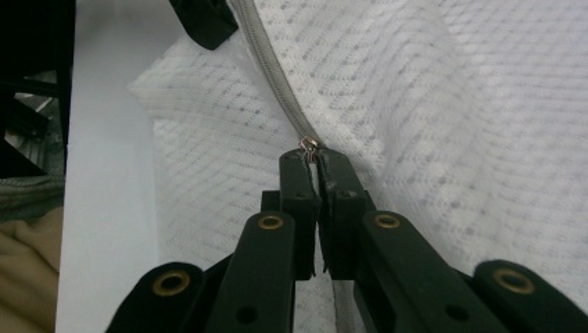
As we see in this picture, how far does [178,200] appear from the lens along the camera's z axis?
0.147 meters

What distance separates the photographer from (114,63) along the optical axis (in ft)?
0.709

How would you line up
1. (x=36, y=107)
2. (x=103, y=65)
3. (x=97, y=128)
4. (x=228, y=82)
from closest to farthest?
(x=228, y=82), (x=97, y=128), (x=103, y=65), (x=36, y=107)

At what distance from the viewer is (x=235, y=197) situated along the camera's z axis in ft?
0.405

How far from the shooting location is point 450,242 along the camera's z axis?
0.305 ft

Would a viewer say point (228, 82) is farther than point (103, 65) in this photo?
No

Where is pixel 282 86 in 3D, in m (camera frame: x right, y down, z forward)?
(-0.004, -0.027, 0.101)

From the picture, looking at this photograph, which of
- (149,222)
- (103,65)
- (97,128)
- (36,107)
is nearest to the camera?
(149,222)

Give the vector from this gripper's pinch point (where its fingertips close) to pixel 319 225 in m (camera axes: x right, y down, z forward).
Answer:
(-0.001, 0.011, -0.023)

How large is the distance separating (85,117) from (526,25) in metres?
0.256

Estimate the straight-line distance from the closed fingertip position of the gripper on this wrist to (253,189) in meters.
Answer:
0.026

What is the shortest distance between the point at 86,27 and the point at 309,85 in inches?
9.71

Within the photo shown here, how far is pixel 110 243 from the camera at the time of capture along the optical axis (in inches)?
5.81

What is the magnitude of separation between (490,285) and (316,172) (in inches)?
2.13

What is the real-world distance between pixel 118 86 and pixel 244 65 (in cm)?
13.0

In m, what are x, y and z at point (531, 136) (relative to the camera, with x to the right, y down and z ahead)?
(0.097, -0.012, 0.121)

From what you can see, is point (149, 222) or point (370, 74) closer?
point (370, 74)

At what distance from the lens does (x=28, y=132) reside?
110.2 centimetres

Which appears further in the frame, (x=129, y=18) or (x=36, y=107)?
(x=36, y=107)

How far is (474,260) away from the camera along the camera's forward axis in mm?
87

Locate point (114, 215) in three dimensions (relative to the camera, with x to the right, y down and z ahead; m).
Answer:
(-0.092, 0.026, 0.155)

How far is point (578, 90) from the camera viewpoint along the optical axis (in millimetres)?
123

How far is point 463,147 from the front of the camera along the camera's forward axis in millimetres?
116

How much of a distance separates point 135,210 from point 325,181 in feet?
0.378

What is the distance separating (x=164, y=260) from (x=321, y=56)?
11.1 centimetres

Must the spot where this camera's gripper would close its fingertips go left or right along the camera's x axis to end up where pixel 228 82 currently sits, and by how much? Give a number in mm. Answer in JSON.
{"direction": "left", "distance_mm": 36}

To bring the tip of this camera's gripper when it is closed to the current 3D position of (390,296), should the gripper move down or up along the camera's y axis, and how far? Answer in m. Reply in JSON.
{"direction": "down", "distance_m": 0.018}
